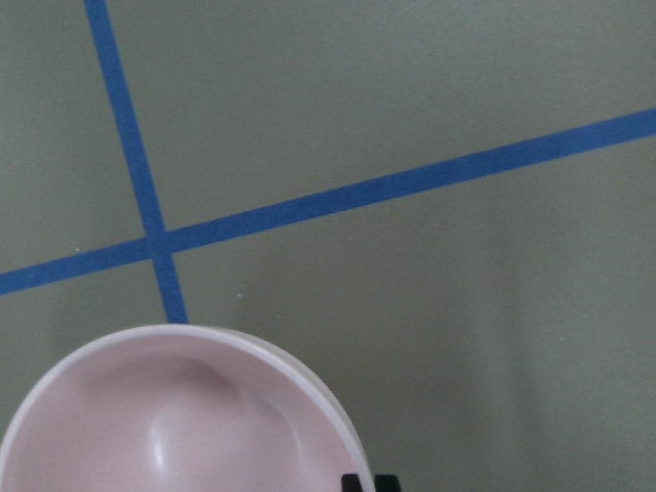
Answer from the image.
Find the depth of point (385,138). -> ~19 cm
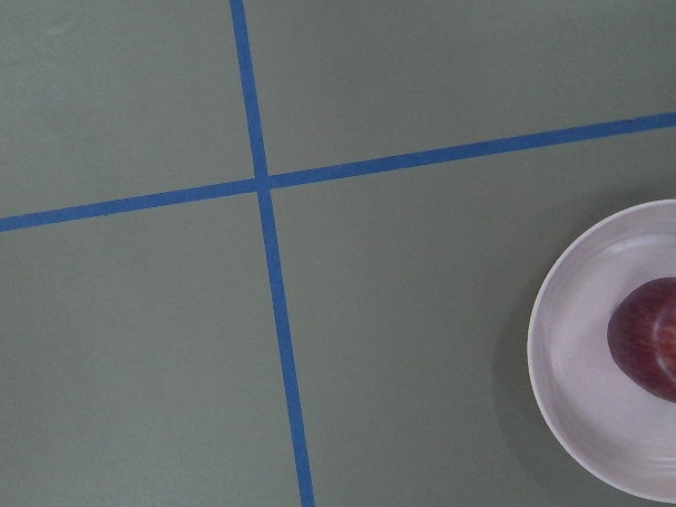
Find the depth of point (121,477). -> ~40 cm
